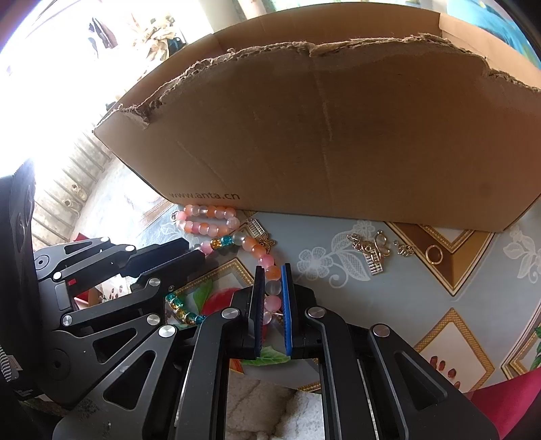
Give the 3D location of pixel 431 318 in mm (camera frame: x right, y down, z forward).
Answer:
(103, 64, 98)

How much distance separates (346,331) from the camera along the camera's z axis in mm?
65

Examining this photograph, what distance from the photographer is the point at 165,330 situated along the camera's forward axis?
0.207ft

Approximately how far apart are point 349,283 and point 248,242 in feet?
0.261

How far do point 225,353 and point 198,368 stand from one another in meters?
0.015

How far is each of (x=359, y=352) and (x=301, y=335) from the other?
2.3cm

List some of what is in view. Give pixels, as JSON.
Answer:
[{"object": "cardboard box", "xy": [338, 136]}]

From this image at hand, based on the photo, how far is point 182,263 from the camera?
14.1cm

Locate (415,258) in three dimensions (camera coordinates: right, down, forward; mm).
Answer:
(98, 25, 121)

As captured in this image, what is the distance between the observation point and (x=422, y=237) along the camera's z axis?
12.6 cm

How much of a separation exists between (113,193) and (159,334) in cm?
174.6

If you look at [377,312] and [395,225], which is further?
[395,225]

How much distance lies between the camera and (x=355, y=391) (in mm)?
40

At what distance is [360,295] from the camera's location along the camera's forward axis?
0.402ft

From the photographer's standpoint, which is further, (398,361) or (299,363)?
(299,363)

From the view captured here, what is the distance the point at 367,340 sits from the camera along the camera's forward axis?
0.063 meters

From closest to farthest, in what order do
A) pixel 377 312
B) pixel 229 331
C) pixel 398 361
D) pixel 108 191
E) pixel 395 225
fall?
pixel 398 361, pixel 229 331, pixel 377 312, pixel 395 225, pixel 108 191

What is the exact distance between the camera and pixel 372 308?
0.379 feet
